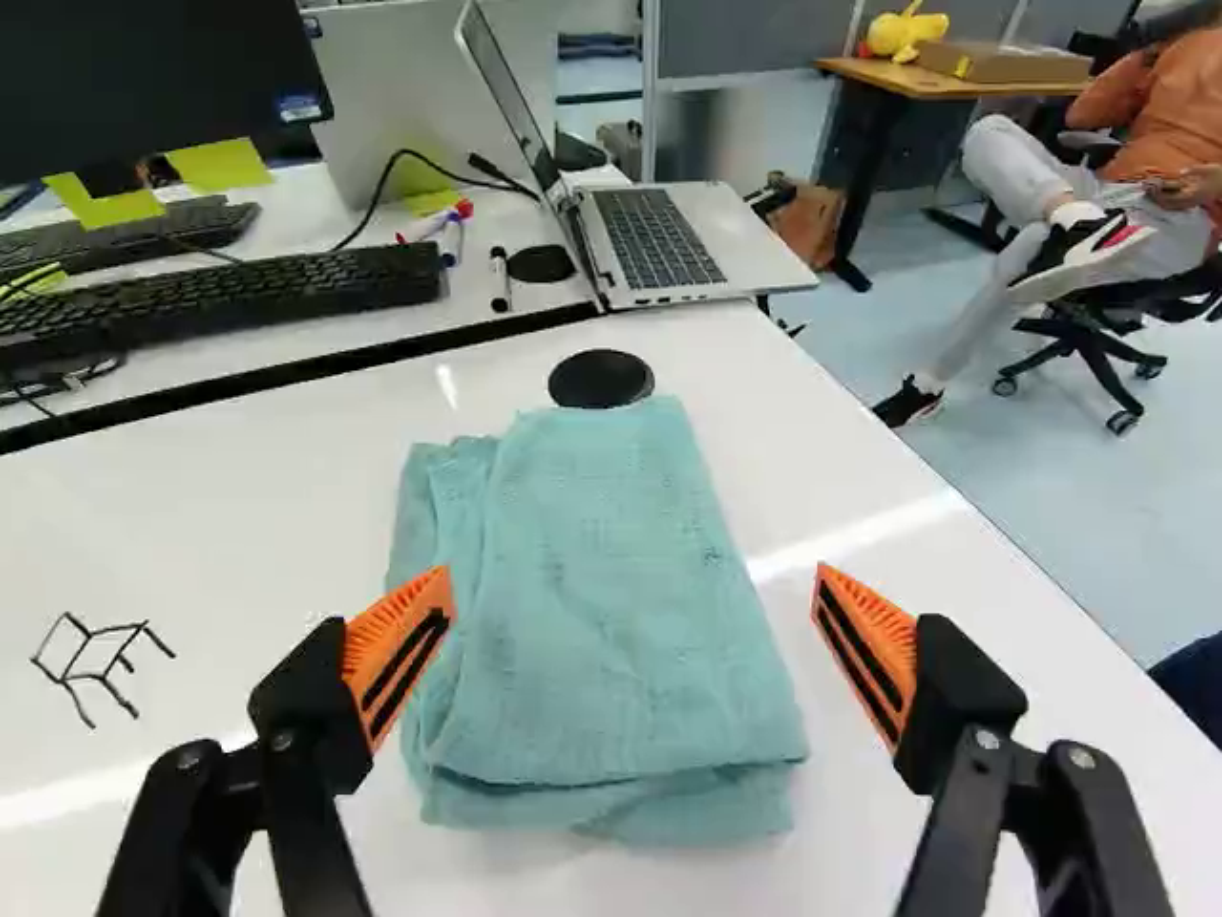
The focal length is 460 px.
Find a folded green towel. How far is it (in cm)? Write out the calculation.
Location: (613, 591)
Edges: (561, 407), (617, 841)
Apparent size = √((617 - 561)² + (841 - 407)²) = 438 px
Real size ≈ 26.1 cm
Depth = focal length · real size / apparent size = 460 · 26.1 / 438 = 27.4 cm
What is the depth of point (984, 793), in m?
0.093
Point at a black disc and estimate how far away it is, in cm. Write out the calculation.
Location: (600, 379)
Edges: (548, 379), (653, 379)
Apparent size = 653 - 548 = 105 px
Real size ≈ 9.0 cm
Depth = focal length · real size / apparent size = 460 · 9.0 / 105 = 39.4 cm
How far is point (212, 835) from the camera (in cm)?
9.7
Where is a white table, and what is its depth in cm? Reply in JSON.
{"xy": [209, 499], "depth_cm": 31.1}
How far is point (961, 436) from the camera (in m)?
1.420
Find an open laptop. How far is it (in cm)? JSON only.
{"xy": [671, 241], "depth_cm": 52.8}
